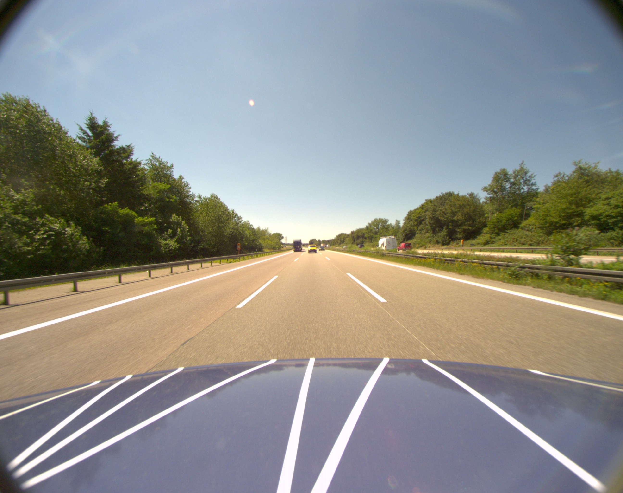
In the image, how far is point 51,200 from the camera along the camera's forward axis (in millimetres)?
13497

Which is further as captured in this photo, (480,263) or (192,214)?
(192,214)

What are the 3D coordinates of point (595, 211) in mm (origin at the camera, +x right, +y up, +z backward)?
(30892, 4038, -23889)

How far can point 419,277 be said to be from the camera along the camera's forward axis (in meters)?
10.4

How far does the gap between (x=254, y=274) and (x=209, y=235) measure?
20469 millimetres

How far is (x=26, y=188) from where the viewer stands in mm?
14666

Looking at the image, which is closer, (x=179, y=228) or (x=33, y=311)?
(x=33, y=311)

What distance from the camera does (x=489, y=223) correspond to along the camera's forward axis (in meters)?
39.0

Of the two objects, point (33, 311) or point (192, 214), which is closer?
point (33, 311)

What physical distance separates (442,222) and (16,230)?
61723 millimetres

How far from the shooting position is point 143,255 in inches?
775

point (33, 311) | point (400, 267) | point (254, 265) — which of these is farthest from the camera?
point (254, 265)

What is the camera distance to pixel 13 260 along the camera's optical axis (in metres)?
10.8

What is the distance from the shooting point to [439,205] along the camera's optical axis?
52.4m

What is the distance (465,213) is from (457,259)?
1573 inches

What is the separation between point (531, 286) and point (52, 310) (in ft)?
50.9

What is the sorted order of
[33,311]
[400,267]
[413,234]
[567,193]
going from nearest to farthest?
[33,311], [400,267], [567,193], [413,234]

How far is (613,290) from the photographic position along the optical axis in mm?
5970

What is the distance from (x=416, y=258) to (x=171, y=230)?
81.4 ft

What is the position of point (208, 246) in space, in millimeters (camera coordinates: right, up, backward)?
(-13862, 351, -29069)

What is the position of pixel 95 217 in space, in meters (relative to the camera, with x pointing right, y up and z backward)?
(-18.54, 2.71, -18.64)

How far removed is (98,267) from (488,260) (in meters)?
26.4

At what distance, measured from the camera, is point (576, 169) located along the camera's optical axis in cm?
2752
